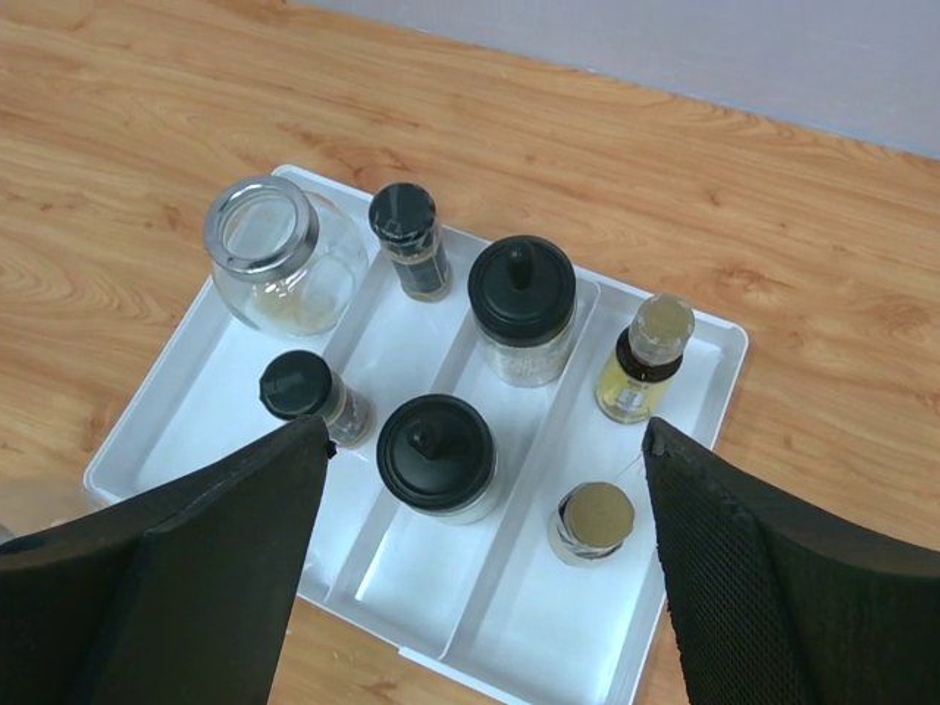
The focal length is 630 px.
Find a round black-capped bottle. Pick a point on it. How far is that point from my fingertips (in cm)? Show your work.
Where the fingertips would meet: at (478, 431), depth ≈ 14.9 cm
Round black-capped bottle: at (403, 219), depth ≈ 38.1 cm
Forward = object depth − fingertip depth = 38.1 − 14.9 = 23.2 cm
Right of the fingertips ≈ -5.5 cm
Down from the fingertips ≈ -9.7 cm
Distance = √(forward² + right² + down²) = √(23.2² + (-5.5)² + (-9.7)²) = 25.7 cm
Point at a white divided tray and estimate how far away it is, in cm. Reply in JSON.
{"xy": [533, 627], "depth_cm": 40.4}
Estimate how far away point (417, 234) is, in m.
0.38
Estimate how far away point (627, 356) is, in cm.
34.0
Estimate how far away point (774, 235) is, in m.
0.48
